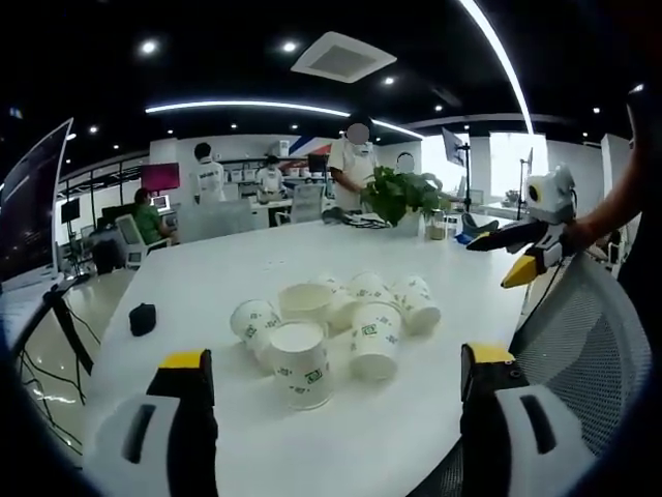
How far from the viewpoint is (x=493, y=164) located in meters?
4.211

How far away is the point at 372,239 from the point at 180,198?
465.4 cm

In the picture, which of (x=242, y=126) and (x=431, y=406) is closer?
(x=431, y=406)

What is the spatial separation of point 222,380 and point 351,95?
4865 millimetres

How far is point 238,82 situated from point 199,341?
394.4 cm

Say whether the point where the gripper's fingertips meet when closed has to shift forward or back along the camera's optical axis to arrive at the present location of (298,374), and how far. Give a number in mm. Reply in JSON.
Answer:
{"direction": "forward", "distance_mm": 56}

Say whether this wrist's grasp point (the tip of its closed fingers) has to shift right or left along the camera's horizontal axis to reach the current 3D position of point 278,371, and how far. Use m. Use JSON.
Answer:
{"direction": "left", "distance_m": 0.054}

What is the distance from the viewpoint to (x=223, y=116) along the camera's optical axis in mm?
3720

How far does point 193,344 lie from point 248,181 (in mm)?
5215

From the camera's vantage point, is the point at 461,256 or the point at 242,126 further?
the point at 242,126

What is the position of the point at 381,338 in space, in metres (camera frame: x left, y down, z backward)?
(-0.051, 0.101, -0.229)

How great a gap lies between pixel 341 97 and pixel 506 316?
4.817 m

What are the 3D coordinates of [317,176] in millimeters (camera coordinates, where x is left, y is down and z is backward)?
(441, -1686, -4941)

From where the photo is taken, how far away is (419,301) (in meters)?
0.305

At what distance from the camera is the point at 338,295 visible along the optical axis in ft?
1.087

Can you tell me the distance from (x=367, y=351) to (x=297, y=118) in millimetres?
5808

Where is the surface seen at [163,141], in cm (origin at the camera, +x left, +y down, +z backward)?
(380.6, -236.6, -326.6)

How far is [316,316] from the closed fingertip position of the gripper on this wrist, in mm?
134

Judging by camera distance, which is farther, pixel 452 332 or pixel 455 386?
pixel 452 332

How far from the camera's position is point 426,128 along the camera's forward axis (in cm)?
510.8

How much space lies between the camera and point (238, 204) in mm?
1134

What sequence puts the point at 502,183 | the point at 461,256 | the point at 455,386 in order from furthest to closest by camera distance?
the point at 502,183
the point at 461,256
the point at 455,386

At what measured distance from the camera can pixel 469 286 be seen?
0.445 meters

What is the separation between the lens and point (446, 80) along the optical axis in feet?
9.003

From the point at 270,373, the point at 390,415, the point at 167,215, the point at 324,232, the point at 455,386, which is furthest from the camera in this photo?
the point at 167,215

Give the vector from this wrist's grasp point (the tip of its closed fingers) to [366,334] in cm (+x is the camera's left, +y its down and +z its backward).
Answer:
(-3.8, 4.9, -11.1)

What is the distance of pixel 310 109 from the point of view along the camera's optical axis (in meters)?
3.696
